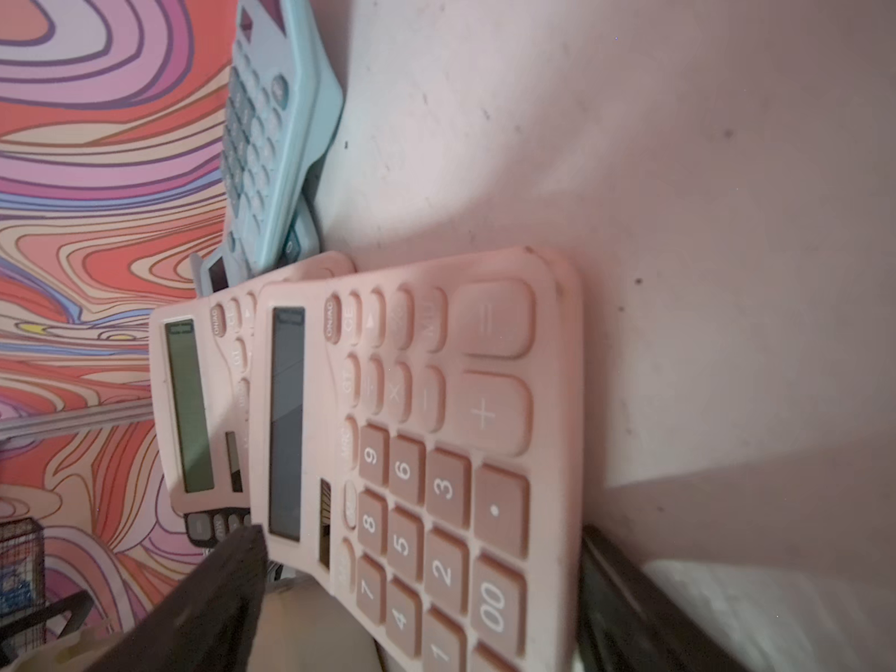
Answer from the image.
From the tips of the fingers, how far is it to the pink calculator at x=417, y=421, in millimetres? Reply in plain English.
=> From the fingertips, the distance to the pink calculator at x=417, y=421 comes to 30 mm.
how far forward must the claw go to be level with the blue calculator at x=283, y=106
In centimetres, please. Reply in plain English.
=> The axial distance from the jaws to the blue calculator at x=283, y=106 is 13 cm.
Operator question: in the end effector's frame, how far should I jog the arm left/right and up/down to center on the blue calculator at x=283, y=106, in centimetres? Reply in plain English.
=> The sideways and vertical offset from the gripper's axis to the blue calculator at x=283, y=106 is 7 cm to the left and 10 cm up.
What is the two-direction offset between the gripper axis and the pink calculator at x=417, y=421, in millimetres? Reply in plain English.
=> In the gripper's own frame, pointing the fingers straight at the pink calculator at x=417, y=421 calls for a shift of 3 mm to the left and 24 mm up.
